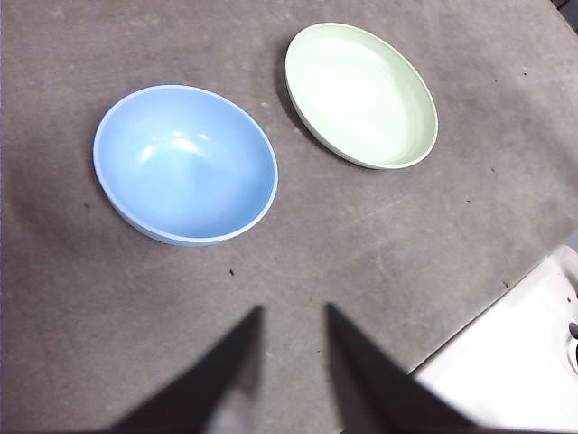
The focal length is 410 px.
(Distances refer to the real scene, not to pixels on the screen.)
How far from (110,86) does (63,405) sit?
0.858 feet

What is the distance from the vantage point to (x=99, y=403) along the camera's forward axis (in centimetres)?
27.1

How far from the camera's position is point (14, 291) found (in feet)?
0.908

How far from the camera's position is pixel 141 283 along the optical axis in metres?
0.312

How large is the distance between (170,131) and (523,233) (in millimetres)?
438

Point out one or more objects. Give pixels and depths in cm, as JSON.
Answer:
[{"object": "plate", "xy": [360, 95], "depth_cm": 49.4}, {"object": "bowl", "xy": [185, 165], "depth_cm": 35.4}]

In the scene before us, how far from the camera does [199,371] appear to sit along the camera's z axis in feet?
0.277

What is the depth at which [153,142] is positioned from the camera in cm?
34.3

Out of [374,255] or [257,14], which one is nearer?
[374,255]

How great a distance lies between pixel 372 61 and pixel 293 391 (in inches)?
15.72

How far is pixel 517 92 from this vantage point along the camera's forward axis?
0.658 metres

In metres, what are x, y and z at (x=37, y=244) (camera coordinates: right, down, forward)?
(-0.184, 0.019, 0.294)

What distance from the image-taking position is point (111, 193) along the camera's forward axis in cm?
27.5

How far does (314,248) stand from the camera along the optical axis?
0.387 m

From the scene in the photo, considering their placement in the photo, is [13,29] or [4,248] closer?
[4,248]

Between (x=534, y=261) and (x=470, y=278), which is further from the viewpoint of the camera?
(x=534, y=261)

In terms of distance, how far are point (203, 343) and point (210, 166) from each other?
149 millimetres

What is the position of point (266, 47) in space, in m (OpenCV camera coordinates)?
(-0.033, -0.194, 0.470)
